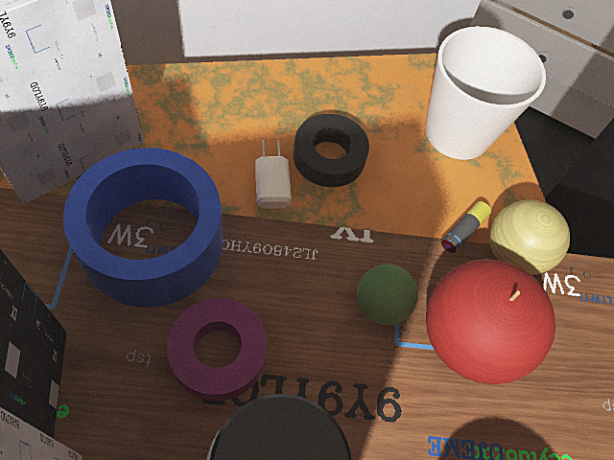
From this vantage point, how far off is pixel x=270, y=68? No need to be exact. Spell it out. Fifty-four centimetres
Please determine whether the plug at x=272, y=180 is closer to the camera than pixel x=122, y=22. Yes
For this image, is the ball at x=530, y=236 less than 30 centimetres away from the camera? No
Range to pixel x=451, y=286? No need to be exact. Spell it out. Thirty-eight centimetres
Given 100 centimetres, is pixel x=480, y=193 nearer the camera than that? Yes
